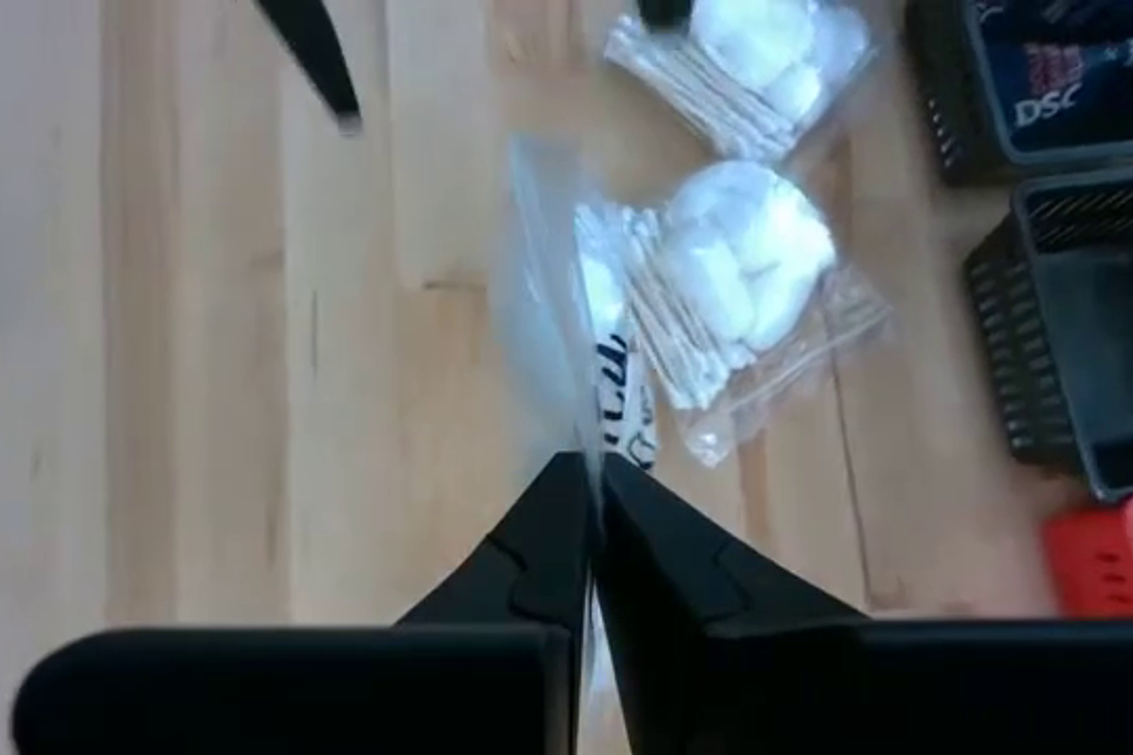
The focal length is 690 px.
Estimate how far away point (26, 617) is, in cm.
25.6
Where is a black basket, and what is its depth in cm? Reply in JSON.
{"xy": [1092, 303], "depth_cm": 28.6}
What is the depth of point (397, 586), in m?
0.262
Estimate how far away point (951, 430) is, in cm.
27.8
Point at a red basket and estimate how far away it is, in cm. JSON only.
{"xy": [1106, 579], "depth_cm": 23.5}
